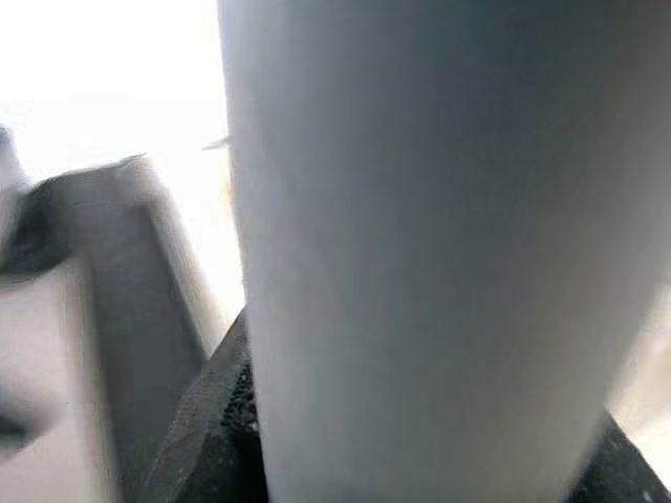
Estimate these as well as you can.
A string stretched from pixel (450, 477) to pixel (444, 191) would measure 0.04 m.
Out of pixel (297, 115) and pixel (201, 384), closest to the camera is pixel (297, 115).
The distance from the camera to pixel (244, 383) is 0.07 m.
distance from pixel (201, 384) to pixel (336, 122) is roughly 0.05 m
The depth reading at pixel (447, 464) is 0.06 m.
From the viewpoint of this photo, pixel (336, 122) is 0.05 m away.
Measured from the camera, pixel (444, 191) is 0.04 m away.
